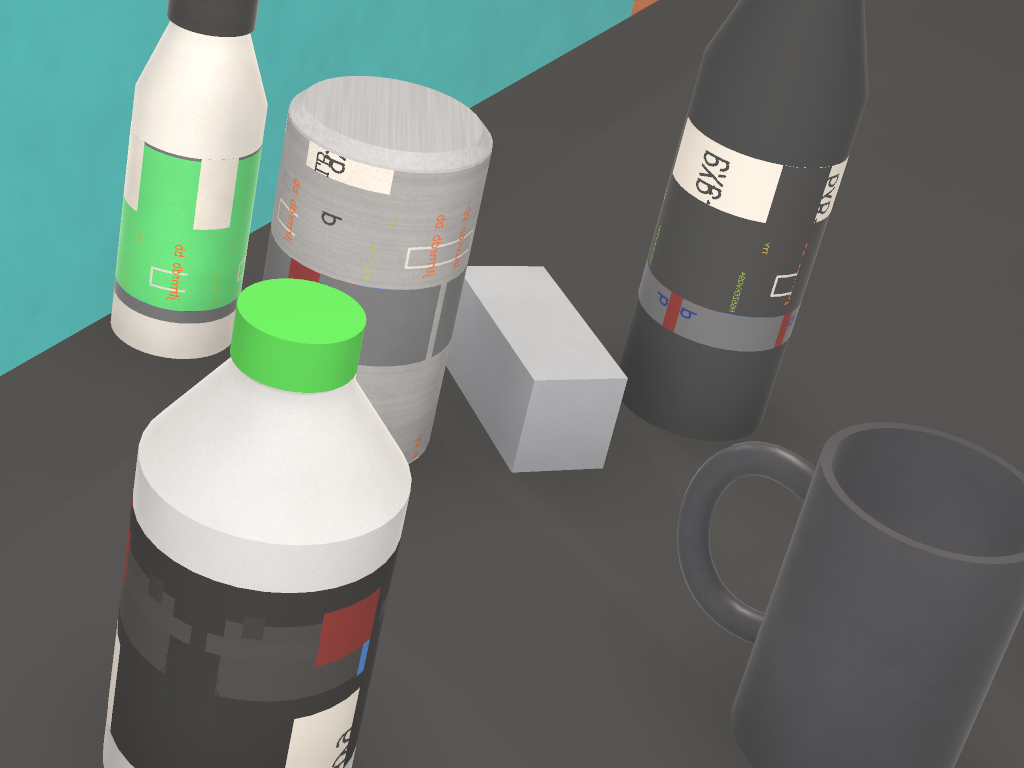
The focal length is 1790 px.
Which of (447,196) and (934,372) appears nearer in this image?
(447,196)

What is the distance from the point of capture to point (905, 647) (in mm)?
479

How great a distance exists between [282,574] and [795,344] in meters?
0.395

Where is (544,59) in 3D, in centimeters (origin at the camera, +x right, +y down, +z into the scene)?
(3.1, -30.7, 169.1)

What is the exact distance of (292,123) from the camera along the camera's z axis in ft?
1.832

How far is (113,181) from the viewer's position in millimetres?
1088

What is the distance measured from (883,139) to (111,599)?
1.988 feet

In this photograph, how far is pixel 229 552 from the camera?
1.336 ft

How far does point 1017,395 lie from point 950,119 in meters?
0.332

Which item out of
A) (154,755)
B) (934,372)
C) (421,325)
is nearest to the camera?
(154,755)

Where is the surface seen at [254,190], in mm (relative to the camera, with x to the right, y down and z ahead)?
(-92, -69, 636)

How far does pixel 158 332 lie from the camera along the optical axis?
64.3 centimetres

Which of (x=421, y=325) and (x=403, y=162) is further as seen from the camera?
(x=421, y=325)

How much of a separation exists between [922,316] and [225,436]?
0.476 m

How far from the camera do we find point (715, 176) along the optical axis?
24.73 inches

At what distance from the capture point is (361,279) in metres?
0.563

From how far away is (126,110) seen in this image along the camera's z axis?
1071 mm
